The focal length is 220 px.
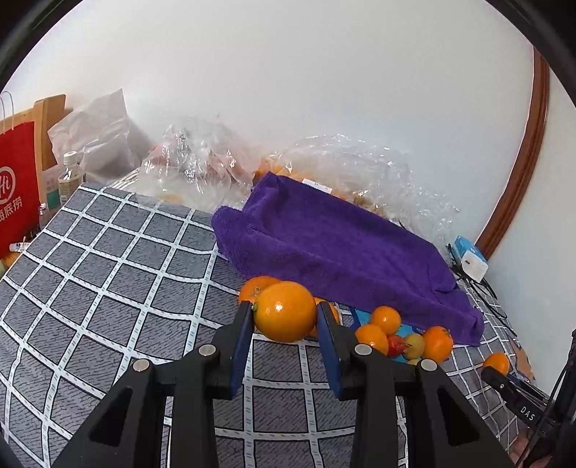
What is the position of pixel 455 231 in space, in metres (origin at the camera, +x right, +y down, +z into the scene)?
(0.526, -0.019, 0.562)

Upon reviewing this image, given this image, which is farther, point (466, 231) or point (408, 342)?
point (466, 231)

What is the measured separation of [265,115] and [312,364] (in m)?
0.467

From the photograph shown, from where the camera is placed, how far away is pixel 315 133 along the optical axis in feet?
1.506

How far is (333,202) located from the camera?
0.378 meters

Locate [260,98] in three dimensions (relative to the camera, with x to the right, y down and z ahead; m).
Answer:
(-0.058, -0.296, 0.420)

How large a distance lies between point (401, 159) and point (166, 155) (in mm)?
494

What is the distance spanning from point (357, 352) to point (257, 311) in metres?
0.054

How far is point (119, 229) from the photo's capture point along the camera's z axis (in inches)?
7.34

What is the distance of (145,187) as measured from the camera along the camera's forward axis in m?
0.244

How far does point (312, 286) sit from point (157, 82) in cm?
56.7

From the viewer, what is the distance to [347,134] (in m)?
0.455

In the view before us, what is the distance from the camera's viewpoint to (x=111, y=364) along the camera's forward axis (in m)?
0.091

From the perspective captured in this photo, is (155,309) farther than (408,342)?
No

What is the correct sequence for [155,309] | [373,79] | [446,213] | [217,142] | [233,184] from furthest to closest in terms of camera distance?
[446,213], [373,79], [217,142], [233,184], [155,309]

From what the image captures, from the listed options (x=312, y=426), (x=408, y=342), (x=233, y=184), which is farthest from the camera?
(x=233, y=184)

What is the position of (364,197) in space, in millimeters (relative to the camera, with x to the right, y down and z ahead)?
(159, -77, 443)

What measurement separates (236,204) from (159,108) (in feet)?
1.233

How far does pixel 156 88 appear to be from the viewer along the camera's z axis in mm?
389

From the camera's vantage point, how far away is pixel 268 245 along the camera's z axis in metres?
0.195

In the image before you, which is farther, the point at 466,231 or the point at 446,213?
the point at 466,231

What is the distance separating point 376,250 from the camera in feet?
1.123
